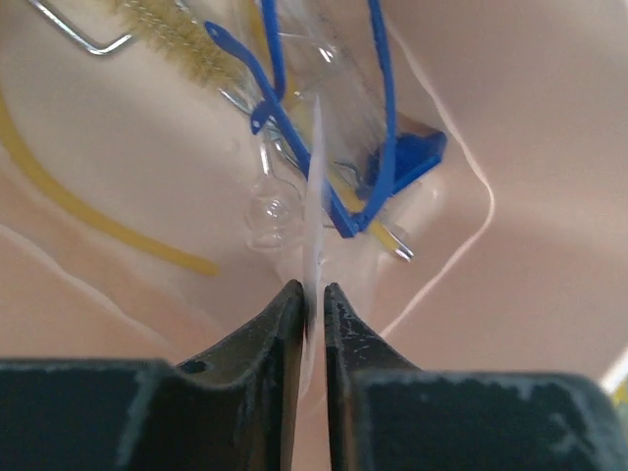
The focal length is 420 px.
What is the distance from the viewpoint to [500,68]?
16.7 cm

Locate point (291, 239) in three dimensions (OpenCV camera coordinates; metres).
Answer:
(-0.013, 0.003, 0.249)

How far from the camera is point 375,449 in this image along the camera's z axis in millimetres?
31

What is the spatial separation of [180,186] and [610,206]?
202 mm

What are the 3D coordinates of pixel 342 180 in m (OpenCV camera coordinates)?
(0.017, -0.032, 0.248)

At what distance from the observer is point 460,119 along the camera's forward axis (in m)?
0.211

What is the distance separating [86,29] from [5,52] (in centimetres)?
3.4

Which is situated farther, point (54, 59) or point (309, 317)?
point (54, 59)

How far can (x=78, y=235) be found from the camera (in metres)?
0.207

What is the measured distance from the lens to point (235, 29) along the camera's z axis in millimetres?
212

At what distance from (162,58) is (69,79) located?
1.65 inches

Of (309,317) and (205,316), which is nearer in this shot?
(309,317)

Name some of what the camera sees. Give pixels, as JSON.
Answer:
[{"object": "wire brush", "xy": [177, 45]}, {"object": "clear glass tube", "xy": [269, 208]}, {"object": "thin white packet", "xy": [315, 195]}]

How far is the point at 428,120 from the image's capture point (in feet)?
0.740

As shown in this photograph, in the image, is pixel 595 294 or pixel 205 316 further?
pixel 205 316

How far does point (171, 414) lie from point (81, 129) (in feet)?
0.652

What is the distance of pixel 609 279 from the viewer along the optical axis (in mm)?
177

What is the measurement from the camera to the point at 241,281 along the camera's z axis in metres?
0.245
